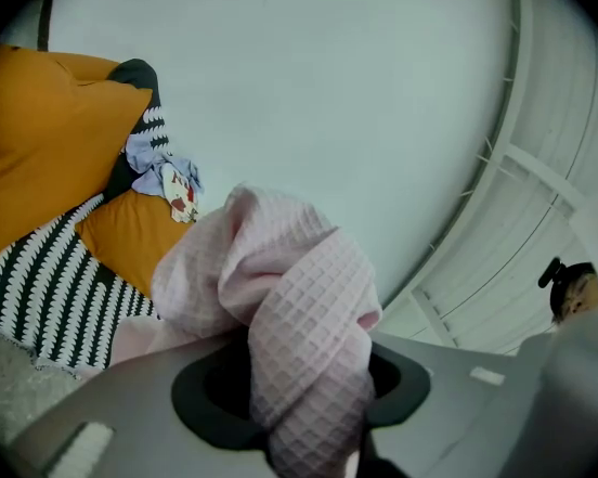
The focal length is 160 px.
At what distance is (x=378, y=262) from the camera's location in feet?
4.431

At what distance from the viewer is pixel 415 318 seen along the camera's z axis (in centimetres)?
190.3

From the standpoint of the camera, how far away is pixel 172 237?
0.511 metres

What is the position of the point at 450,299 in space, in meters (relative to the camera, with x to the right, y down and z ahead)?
(1.649, 0.641, 1.308)

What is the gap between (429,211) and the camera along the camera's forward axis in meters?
1.091

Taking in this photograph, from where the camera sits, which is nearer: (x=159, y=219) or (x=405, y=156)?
(x=159, y=219)

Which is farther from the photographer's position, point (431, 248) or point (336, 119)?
point (431, 248)

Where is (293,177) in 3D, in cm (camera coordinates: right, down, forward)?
(-2.8, -27.8, 71.6)

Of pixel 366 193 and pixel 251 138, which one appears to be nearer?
pixel 251 138

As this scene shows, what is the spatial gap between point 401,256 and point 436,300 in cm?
86.4

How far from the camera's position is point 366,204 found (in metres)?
0.912

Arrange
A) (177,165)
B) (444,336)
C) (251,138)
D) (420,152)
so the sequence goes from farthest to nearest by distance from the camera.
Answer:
(444,336)
(420,152)
(251,138)
(177,165)

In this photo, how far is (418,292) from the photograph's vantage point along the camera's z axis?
1.780 metres

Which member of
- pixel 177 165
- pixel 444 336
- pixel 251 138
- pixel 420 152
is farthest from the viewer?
pixel 444 336

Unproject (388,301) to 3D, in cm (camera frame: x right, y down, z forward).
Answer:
(131.9, 92.0, 211.2)

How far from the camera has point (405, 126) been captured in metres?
0.640

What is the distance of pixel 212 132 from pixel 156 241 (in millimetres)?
436

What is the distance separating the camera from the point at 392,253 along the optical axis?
130.9 centimetres

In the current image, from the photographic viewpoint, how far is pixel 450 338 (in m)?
1.262

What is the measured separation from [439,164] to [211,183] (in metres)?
1.314

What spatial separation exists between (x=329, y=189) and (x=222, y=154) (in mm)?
508

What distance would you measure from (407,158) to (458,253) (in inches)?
48.43

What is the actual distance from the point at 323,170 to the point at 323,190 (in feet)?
0.327
